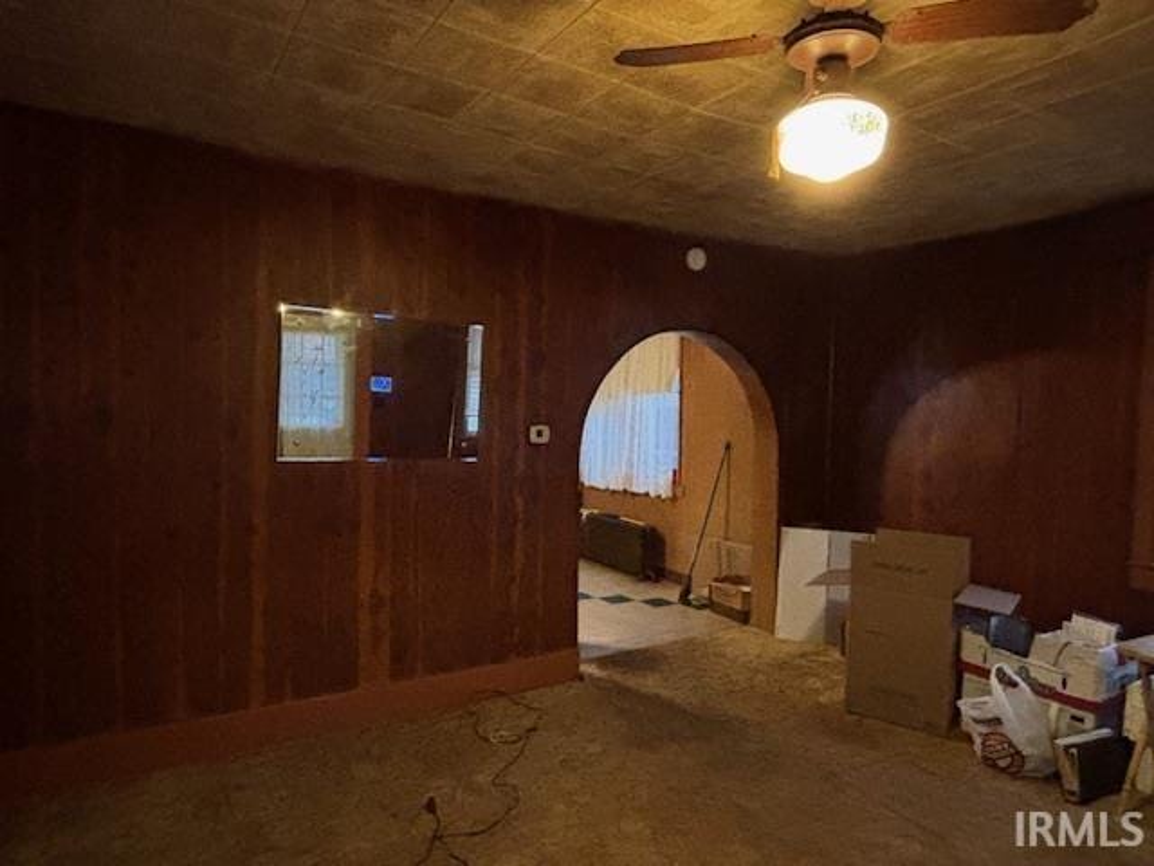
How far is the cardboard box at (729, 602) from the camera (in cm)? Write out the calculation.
Opposite edges: (737, 575), (738, 621)
True size ≈ 32.0 cm
Apparent size = √((738 - 737)² + (621 - 575)²) = 46 px
Focal length ≈ 700 px
Depth = focal length × true size / apparent size = 700 × 32.0 / 46 = 487.0 cm
